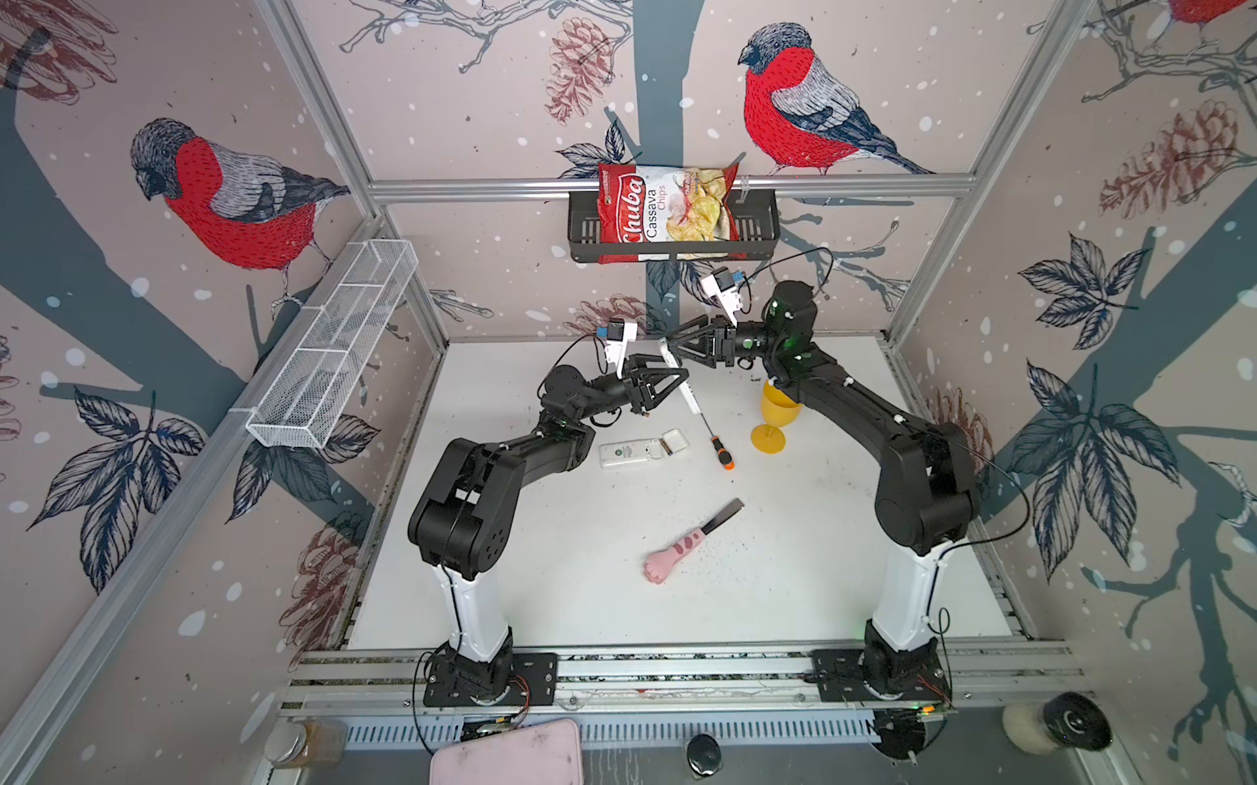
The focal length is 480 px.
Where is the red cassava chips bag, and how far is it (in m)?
(647, 214), 0.888 m
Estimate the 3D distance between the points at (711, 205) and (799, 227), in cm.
27.7
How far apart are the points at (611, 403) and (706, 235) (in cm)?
37.4
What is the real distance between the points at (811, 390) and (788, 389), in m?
0.050
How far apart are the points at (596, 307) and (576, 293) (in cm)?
6.4
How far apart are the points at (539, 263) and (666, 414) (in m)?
0.465
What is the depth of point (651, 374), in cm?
73.3
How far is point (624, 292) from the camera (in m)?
1.184
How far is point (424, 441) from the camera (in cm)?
104.8
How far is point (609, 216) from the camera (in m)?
0.900
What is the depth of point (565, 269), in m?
1.131
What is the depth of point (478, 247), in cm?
108.2
